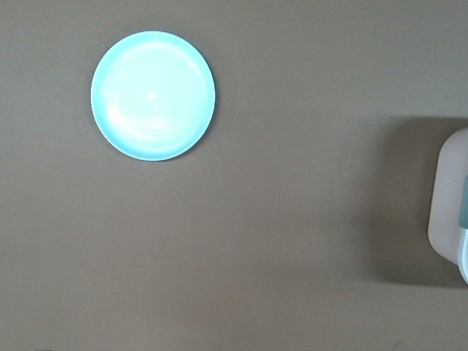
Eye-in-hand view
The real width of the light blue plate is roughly 184 mm.
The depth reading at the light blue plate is 604 mm.
